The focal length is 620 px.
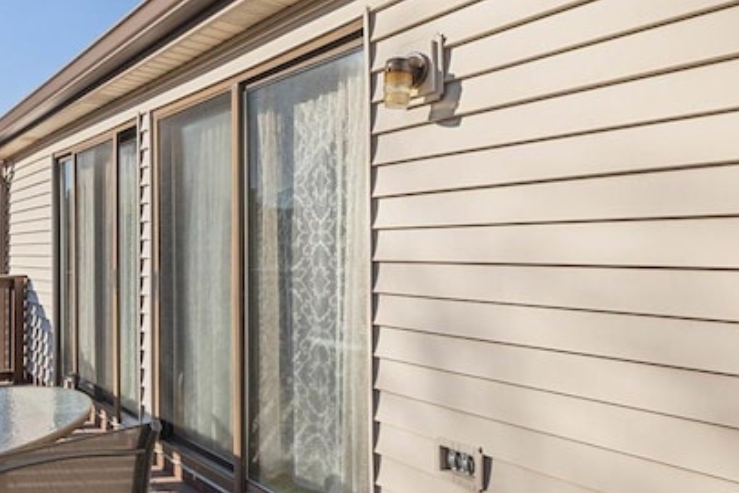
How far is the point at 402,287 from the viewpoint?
7.47 ft

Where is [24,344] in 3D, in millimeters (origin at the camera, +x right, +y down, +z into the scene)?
(-3433, 969, 6023)

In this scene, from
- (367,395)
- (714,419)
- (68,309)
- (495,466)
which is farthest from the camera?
(68,309)

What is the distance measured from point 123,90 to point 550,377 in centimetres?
350

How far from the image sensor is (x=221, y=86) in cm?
325

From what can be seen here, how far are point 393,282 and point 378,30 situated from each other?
3.15 feet

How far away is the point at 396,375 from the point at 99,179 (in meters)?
3.46

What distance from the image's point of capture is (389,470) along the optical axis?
2.33 m

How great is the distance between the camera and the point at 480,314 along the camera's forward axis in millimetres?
2023

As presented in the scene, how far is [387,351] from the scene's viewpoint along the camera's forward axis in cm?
233

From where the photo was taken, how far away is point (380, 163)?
2.35 metres

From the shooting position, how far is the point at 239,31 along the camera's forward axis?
3.06 metres

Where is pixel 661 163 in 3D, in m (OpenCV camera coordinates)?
(0.73, -0.21, 1.61)

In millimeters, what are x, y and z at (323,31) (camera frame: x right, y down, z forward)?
(-196, -913, 2608)

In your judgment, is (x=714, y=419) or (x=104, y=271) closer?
(x=714, y=419)

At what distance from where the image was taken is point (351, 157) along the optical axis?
8.29ft

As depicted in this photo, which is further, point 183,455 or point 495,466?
point 183,455

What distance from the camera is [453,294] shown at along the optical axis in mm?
2108

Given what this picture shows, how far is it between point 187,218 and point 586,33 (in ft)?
8.43

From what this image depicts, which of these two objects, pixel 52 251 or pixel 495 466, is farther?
pixel 52 251

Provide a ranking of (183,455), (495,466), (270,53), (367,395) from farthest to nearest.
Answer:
(183,455), (270,53), (367,395), (495,466)

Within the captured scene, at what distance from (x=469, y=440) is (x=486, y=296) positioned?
1.55 feet

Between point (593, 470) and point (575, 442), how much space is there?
0.08 m
